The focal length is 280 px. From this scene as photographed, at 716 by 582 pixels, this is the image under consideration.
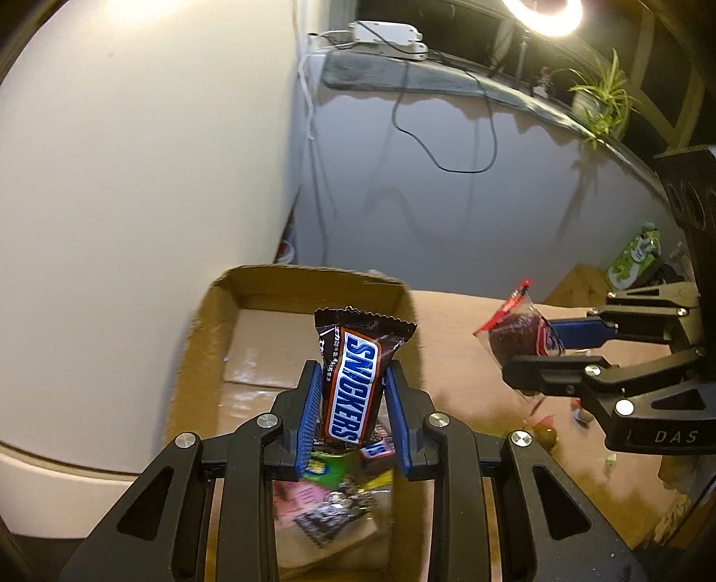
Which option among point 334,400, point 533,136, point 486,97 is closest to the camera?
point 334,400

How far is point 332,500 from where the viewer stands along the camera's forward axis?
138 mm

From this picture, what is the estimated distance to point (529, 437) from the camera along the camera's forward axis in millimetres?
64

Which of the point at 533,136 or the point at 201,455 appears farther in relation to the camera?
the point at 533,136

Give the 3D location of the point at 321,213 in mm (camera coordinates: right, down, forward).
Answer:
(-88, -213, 688)

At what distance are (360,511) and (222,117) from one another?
337mm

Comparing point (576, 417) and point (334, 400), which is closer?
point (334, 400)

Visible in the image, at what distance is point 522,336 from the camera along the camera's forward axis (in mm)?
116

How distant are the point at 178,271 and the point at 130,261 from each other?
0.059 meters

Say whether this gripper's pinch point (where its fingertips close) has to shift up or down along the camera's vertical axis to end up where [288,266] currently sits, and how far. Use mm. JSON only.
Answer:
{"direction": "up", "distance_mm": 59}

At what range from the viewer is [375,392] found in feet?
0.362

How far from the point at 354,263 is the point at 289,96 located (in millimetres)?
533

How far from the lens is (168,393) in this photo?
16.8cm

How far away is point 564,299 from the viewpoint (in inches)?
30.98

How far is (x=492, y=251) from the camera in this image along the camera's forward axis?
74.1 cm

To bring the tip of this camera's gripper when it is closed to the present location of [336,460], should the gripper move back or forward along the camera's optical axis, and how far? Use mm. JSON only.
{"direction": "forward", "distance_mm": 26}

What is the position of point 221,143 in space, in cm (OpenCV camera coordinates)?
(-12.7, -14.5, 21.0)

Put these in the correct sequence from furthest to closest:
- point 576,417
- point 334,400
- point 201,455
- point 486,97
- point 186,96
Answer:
1. point 486,97
2. point 576,417
3. point 186,96
4. point 334,400
5. point 201,455

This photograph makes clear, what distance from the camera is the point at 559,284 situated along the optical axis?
0.825 metres

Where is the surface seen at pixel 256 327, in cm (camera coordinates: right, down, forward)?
(-9.3, 3.0, 24.6)

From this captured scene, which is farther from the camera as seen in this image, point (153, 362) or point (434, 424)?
point (153, 362)

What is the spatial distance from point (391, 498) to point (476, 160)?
63.2 cm

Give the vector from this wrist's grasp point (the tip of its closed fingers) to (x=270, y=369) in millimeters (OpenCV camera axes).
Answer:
(-73, 29, 95)

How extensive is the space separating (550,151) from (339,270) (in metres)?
0.618

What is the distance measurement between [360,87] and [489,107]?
10.37 inches

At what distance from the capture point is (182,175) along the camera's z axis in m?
0.163

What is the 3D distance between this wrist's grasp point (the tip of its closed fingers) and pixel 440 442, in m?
0.065
